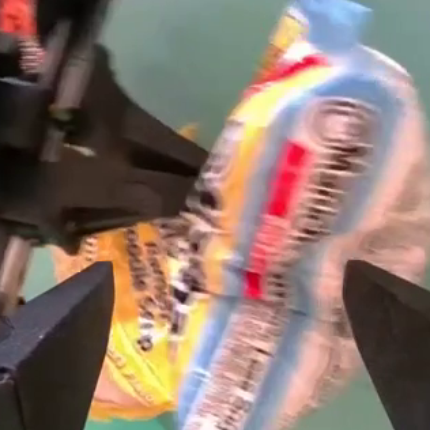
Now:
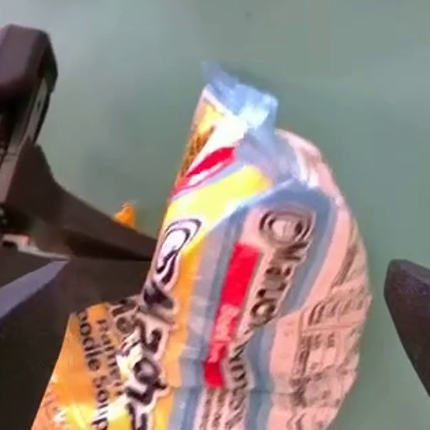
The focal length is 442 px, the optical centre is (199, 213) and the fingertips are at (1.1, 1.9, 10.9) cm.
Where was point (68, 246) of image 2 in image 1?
[132, 160]
